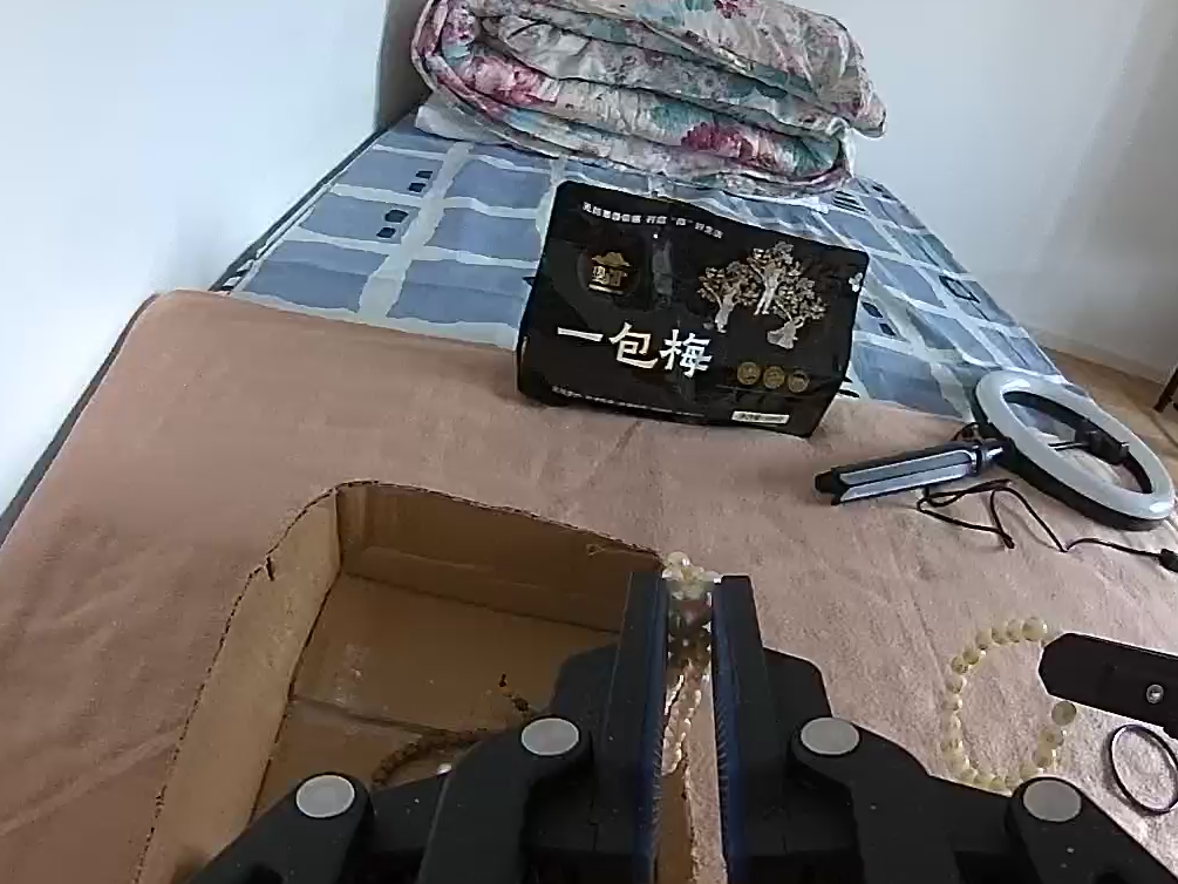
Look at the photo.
Question: Set the gripper width for the black snack bag: how wide is it?
(A) 0.281 meters
(B) 1.017 meters
(C) 0.534 meters
(D) 0.147 meters
Answer: D

Question: Given the cardboard box at 403,621 and the black snack bag, return the one farther from the camera.
(A) the black snack bag
(B) the cardboard box
Answer: A

